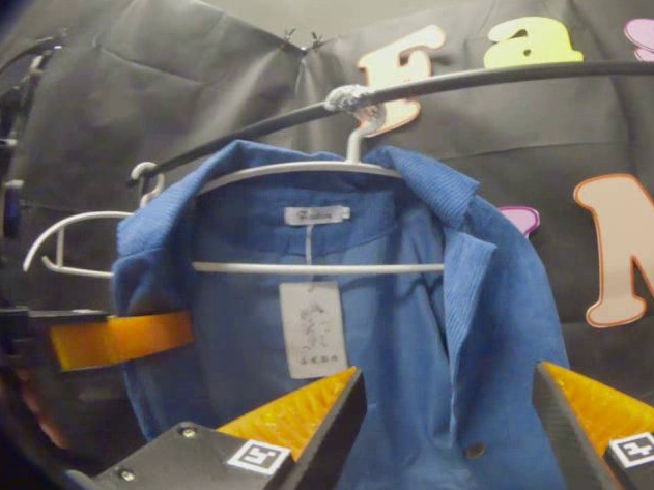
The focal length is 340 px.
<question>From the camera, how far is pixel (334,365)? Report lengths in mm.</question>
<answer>approximately 260 mm</answer>
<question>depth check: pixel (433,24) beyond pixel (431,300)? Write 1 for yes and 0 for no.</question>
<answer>1</answer>
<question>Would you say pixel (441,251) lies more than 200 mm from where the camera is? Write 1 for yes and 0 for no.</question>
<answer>1</answer>
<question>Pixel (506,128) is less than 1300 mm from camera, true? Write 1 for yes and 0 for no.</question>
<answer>1</answer>
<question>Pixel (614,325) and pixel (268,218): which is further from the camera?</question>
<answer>pixel (614,325)</answer>
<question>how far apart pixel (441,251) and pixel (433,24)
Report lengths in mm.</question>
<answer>approximately 860 mm</answer>
